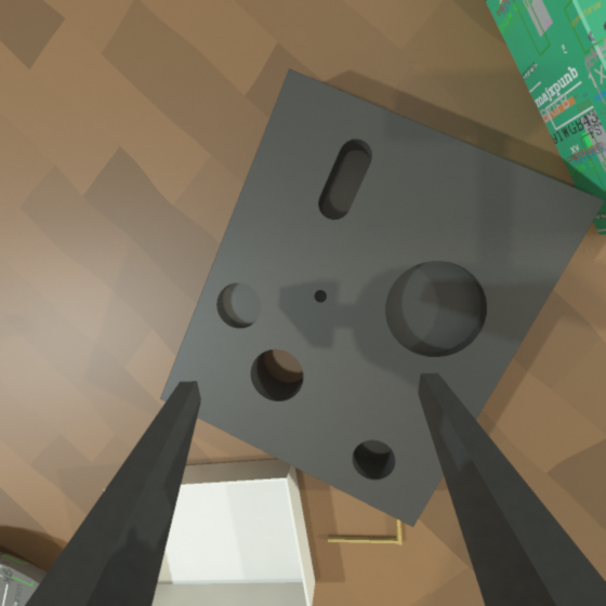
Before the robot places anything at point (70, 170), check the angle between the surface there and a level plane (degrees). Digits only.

0

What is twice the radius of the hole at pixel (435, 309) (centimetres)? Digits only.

5.1

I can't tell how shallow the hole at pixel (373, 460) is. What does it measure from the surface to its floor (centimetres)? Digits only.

2.1

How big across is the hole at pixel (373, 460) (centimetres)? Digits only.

2.4

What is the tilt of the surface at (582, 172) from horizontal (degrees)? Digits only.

90

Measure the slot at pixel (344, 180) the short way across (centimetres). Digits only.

1.7

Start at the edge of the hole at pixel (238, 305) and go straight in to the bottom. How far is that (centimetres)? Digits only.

0.7

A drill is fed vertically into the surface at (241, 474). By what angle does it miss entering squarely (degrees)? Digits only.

90

